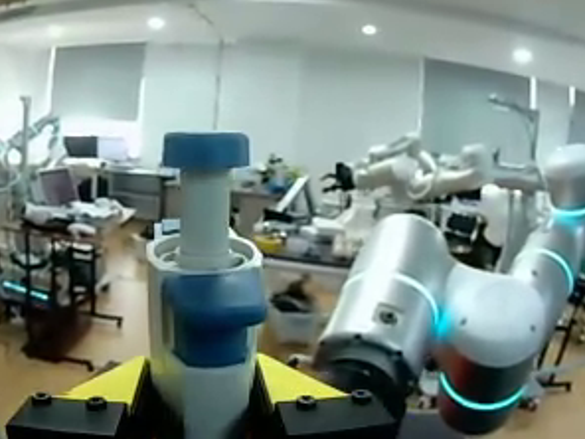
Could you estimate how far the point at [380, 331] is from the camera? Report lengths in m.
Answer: 0.316
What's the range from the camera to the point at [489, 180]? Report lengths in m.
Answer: 1.555
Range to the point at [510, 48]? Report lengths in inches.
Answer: 151.0
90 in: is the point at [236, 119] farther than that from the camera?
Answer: yes
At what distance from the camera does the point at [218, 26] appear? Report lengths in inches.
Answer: 174.4
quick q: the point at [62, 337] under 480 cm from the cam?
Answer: yes
